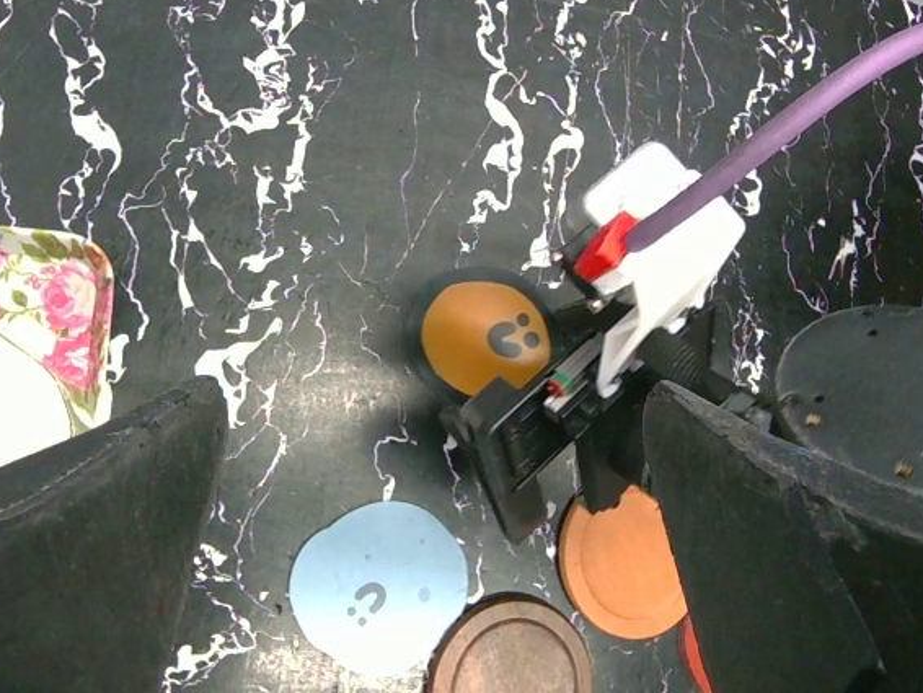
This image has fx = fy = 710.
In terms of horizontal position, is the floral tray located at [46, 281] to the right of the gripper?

no

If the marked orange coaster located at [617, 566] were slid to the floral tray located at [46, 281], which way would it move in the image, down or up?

up

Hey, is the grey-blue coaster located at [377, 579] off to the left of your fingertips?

yes

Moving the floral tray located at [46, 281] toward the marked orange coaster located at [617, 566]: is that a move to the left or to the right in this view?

right

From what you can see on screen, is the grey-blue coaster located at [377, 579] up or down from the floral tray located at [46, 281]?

down

